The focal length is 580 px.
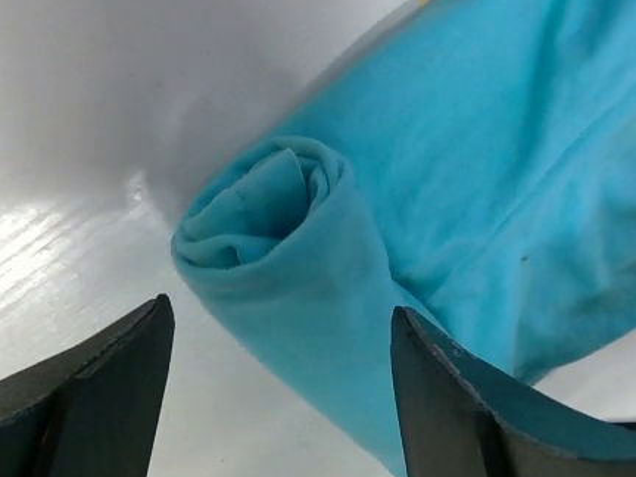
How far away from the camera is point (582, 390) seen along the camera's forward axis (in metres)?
0.348

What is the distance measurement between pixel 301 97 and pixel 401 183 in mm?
48

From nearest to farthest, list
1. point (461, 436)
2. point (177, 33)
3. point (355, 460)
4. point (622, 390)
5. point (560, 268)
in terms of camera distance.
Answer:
point (461, 436), point (177, 33), point (560, 268), point (355, 460), point (622, 390)

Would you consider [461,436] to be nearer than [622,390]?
Yes

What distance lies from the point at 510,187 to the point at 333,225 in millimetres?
92

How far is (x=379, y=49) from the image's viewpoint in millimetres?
179

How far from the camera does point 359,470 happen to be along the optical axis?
0.295 metres

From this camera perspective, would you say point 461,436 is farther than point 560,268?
No

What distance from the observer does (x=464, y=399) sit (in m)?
0.087

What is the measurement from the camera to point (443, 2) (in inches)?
7.02

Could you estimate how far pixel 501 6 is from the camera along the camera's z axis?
18.4cm

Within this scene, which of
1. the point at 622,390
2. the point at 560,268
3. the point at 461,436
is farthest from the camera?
the point at 622,390

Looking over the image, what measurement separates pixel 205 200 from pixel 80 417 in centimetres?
9.8

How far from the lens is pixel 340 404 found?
0.665 feet

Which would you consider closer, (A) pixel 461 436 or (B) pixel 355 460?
(A) pixel 461 436

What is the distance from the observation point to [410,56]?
0.596ft

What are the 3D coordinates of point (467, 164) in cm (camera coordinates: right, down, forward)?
(5.4, -2.7, 20.8)

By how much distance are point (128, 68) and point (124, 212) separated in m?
0.043

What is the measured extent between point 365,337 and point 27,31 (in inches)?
5.09

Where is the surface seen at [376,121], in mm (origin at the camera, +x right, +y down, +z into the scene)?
(19, -38, 188)

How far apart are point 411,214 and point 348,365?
0.196ft

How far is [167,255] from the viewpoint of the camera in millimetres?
187

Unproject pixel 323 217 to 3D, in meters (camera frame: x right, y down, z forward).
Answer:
(0.001, -0.006, 0.155)
